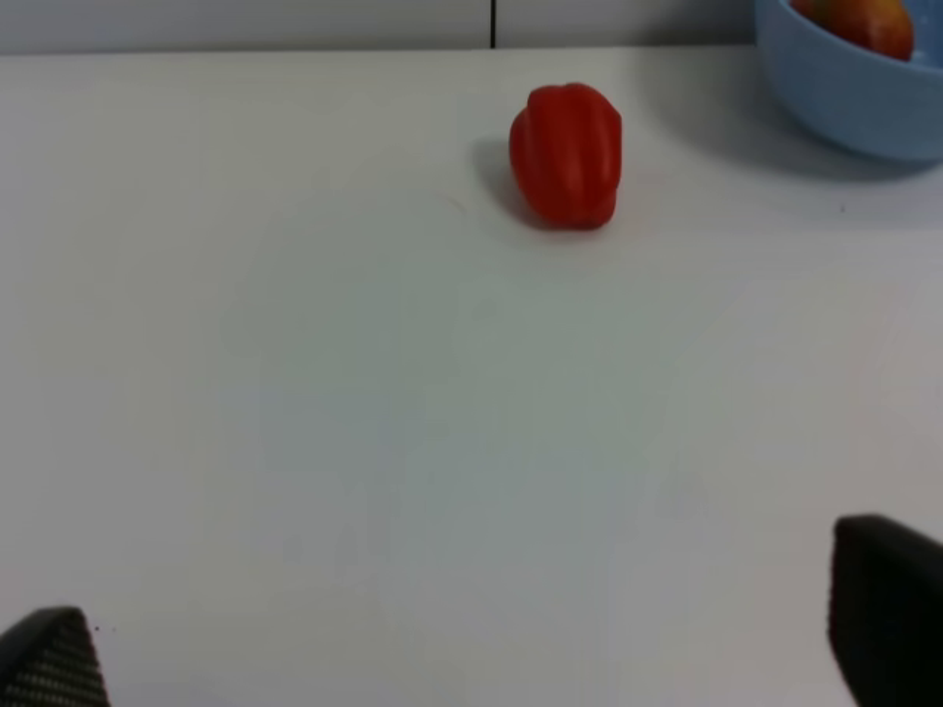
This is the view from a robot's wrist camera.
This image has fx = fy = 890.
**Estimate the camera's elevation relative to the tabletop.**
around 14.8 in

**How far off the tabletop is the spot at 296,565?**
around 0.0 in

